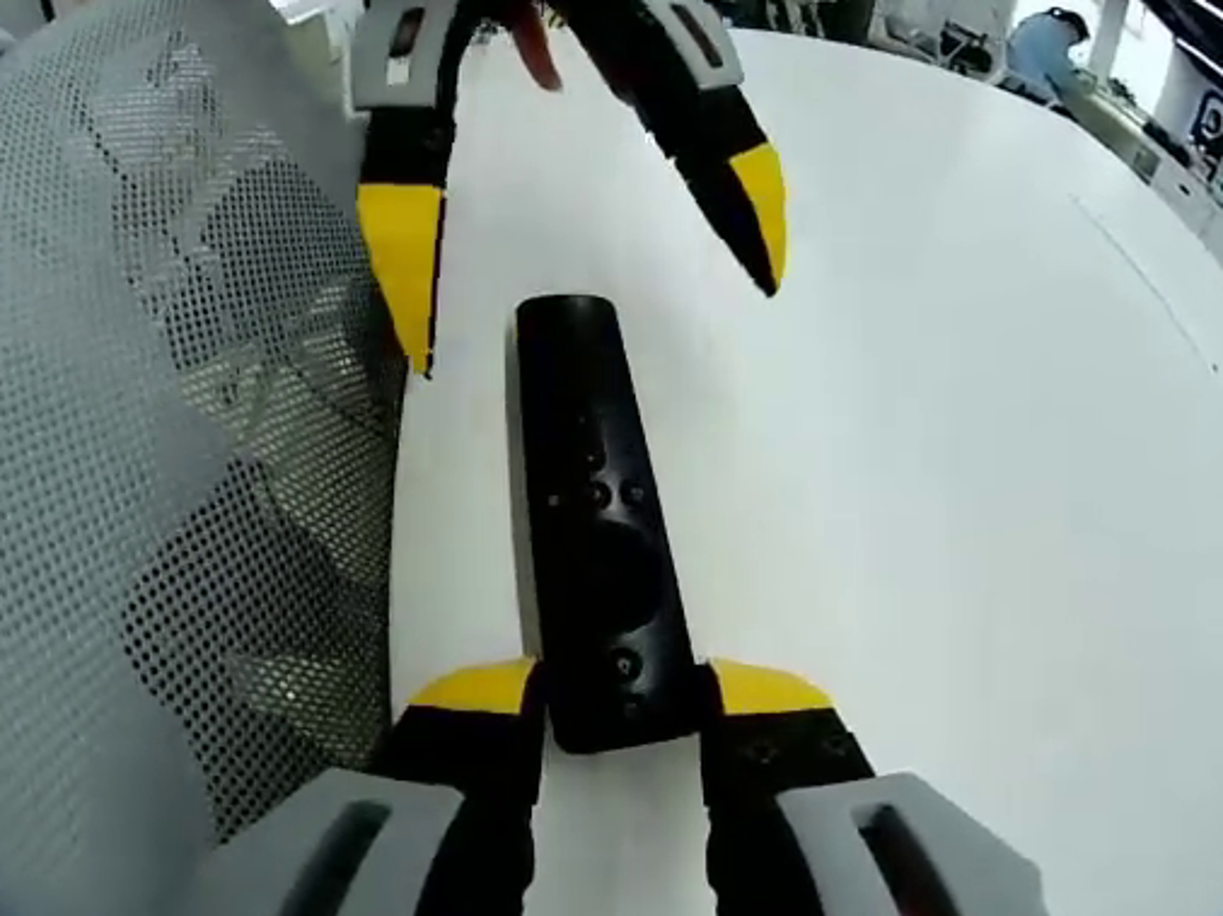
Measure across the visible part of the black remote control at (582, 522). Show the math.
True size ≈ 3.7 cm
Edges: (531, 535), (658, 505)
Size in the image = sqrt((658 - 531)^2 + (535 - 505)^2) = 130 px
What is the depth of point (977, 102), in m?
0.48
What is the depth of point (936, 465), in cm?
16.6
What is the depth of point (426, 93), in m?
0.11
